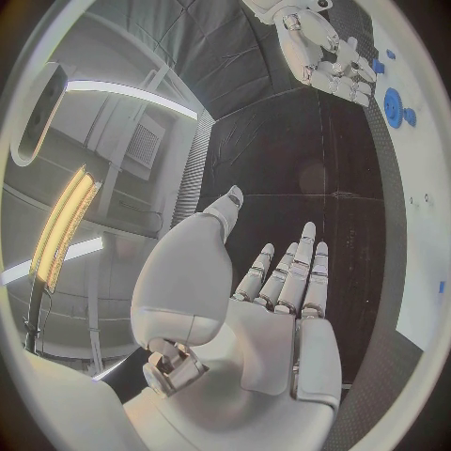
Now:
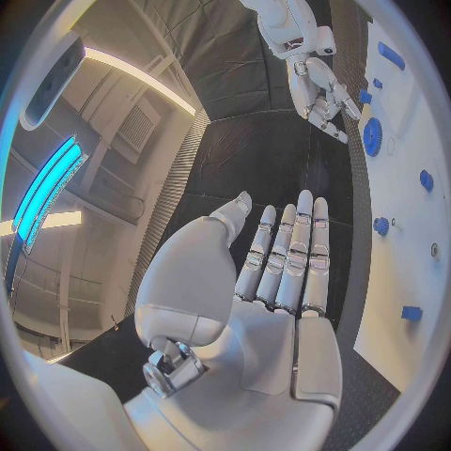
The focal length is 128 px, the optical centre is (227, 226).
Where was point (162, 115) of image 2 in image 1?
[165, 127]
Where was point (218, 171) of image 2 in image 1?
[231, 169]
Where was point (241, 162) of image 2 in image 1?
[254, 154]
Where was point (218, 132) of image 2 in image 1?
[224, 129]
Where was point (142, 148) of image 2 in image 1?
[152, 164]
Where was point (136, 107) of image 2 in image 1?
[140, 125]
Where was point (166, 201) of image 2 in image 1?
[183, 209]
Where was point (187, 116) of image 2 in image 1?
[190, 121]
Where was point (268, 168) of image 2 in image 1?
[282, 155]
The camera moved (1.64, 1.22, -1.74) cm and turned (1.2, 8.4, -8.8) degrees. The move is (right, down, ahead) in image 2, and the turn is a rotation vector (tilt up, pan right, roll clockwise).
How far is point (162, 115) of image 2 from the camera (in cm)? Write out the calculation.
Same point in image 1: (165, 127)
Lens distortion: too large to triangulate
Depth ≈ 164.4 cm
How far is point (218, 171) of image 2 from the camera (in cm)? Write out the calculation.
Same point in image 1: (231, 169)
Lens distortion: too large to triangulate
Depth ≈ 93.0 cm
